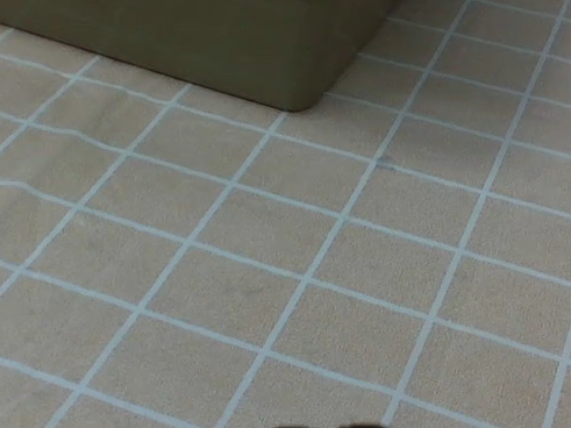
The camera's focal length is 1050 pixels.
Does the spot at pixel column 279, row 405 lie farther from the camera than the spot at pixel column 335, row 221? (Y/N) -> N
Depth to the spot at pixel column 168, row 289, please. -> 0.382 meters
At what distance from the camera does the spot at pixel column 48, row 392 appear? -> 0.343 meters
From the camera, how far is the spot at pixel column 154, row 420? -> 0.336 meters
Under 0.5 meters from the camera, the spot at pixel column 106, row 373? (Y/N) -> Y
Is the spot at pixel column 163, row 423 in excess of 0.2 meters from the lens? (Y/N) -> Y
